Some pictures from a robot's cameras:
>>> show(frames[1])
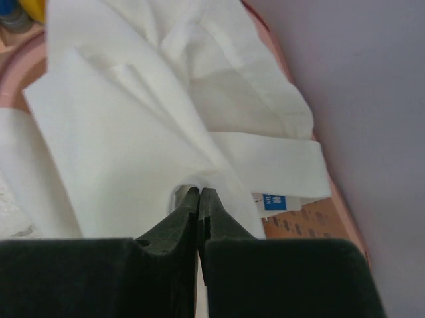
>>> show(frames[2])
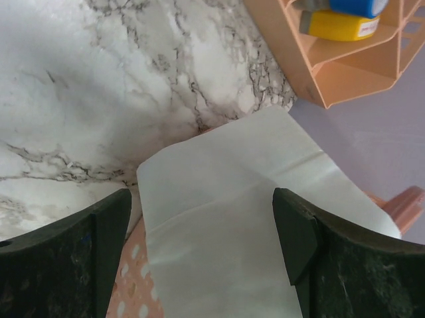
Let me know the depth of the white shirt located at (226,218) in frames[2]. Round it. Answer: 15 cm
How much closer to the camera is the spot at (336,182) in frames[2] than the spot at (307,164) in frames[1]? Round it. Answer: 5 cm
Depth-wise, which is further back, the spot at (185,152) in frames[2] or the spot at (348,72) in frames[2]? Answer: the spot at (348,72) in frames[2]
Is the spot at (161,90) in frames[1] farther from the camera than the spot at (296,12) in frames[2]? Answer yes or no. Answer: no
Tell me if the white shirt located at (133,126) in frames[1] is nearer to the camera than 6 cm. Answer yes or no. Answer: no
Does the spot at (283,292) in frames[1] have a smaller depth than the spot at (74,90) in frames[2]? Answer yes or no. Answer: yes
